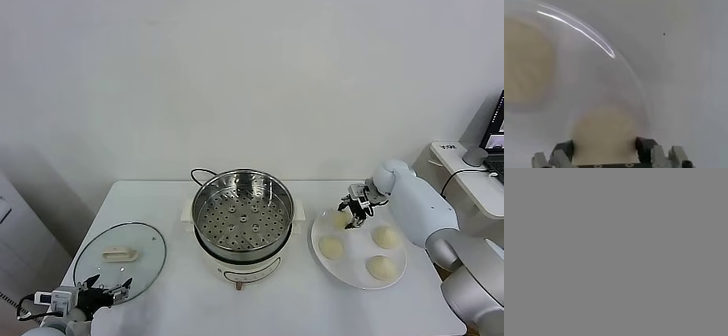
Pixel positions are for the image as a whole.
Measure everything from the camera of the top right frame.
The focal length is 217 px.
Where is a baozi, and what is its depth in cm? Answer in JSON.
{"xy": [511, 63], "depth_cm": 24.4}
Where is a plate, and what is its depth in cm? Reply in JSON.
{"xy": [580, 30], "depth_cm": 24.5}
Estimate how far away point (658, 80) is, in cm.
29.0
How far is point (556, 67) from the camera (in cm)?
26.0
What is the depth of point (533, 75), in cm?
25.3
